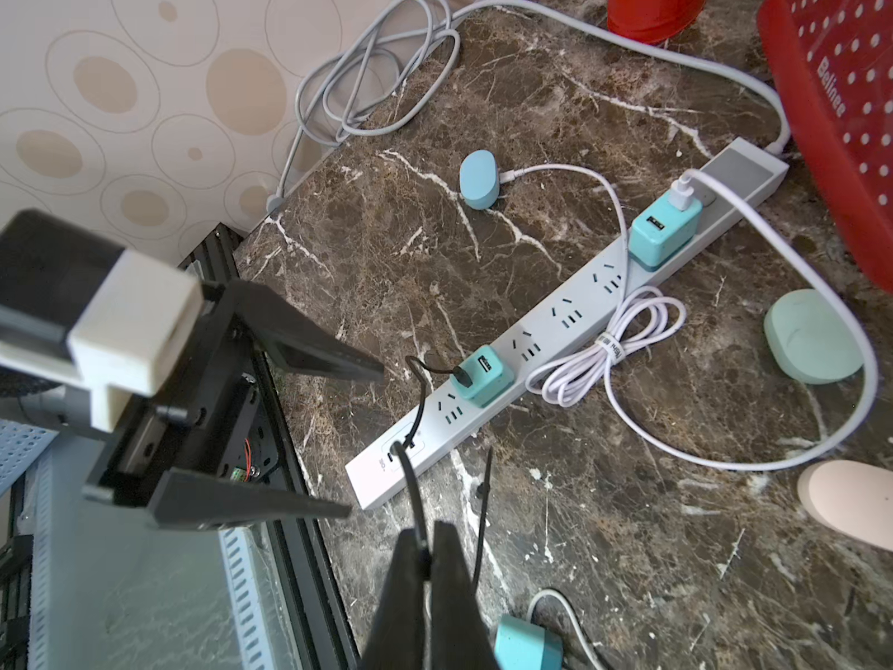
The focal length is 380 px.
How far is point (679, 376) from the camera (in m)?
0.294
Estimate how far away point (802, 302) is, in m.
0.254
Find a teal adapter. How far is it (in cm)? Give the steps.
Position in the image: (481, 376)
Opposite edges: (460, 395), (502, 360)
Size in pixels = sqrt((502 - 460)^2 + (395 - 360)^2) = 55 px
Physical size ≈ 3.9 cm
Distance from the camera = focal length * physical size / size in pixels = 380 * 3.9 / 55 = 26.9 cm
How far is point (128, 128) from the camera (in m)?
0.490
